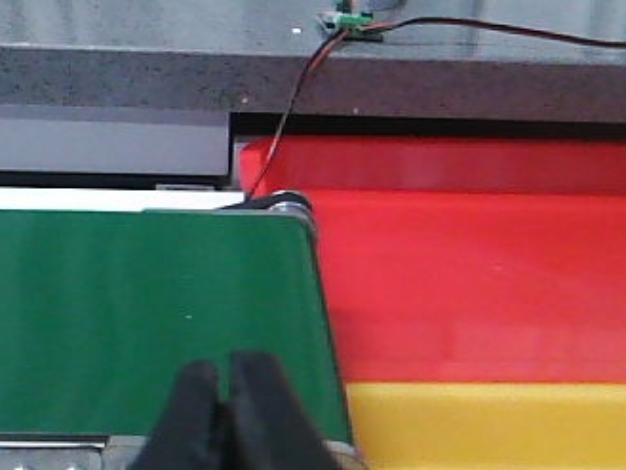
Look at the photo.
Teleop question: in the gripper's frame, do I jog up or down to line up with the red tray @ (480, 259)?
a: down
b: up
a
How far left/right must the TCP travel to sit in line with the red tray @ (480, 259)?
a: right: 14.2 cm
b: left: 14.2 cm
a
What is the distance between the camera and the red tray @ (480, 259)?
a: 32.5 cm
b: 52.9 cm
b
